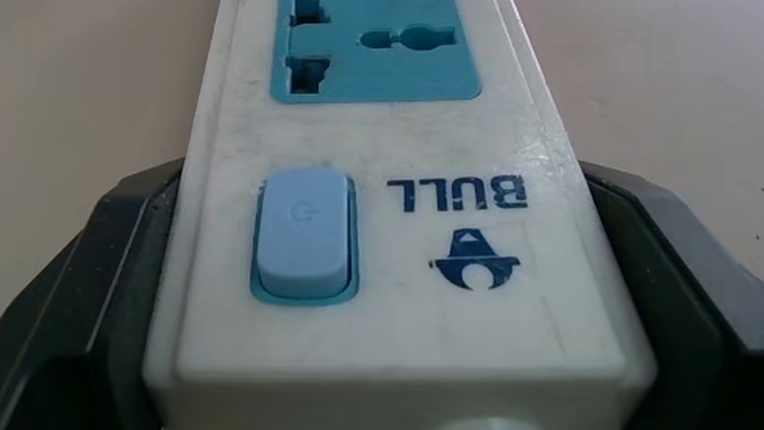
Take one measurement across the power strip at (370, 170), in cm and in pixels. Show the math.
Actual size ~ 5.8 cm
Endpoints: (167, 249), (550, 101)
Size in the image = sqrt((550 - 167)**2 + (249 - 101)**2) = 411 px
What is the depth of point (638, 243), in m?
0.072
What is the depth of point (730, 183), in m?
0.120
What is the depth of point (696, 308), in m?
0.062
